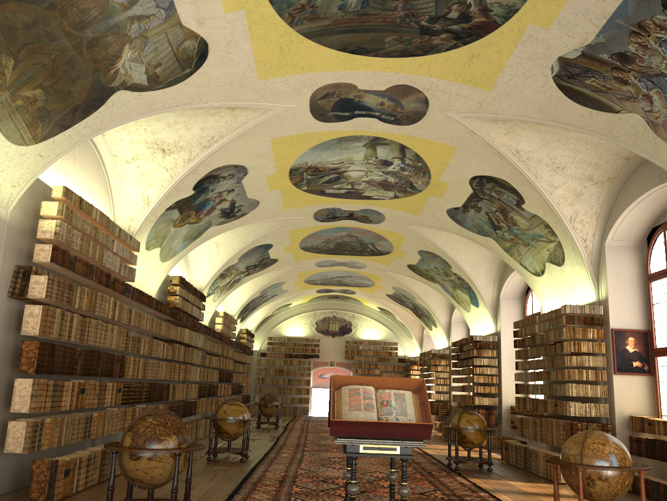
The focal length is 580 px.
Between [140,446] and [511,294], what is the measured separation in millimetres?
16326

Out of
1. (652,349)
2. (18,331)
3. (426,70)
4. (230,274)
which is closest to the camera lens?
(18,331)

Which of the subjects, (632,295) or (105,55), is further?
(632,295)

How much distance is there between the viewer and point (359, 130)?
514 inches

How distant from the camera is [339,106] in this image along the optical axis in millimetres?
11902

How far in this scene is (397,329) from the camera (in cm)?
3845

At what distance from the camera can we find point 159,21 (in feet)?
26.7

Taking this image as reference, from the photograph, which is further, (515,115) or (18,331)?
(515,115)

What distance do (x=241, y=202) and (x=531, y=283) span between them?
8.61 metres

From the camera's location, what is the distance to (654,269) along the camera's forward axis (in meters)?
12.8

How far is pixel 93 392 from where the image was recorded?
35.2 feet

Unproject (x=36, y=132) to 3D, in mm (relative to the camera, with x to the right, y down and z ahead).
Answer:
(-4293, -1868, 8356)

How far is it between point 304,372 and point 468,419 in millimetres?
23710

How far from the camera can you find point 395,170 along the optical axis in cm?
1518

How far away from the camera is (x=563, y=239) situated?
1373cm

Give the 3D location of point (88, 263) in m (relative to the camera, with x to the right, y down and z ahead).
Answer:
(-4.35, 0.03, 10.27)

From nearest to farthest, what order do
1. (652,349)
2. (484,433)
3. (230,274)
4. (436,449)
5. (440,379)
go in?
(652,349)
(484,433)
(436,449)
(230,274)
(440,379)

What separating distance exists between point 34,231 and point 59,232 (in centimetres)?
83

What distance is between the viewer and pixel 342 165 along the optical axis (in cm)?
1511

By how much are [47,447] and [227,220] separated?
9.11 metres

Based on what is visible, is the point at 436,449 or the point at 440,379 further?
the point at 440,379

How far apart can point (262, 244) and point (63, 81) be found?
13266 millimetres

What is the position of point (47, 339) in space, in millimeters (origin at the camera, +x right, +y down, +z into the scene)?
(-5057, 1367, 10203)
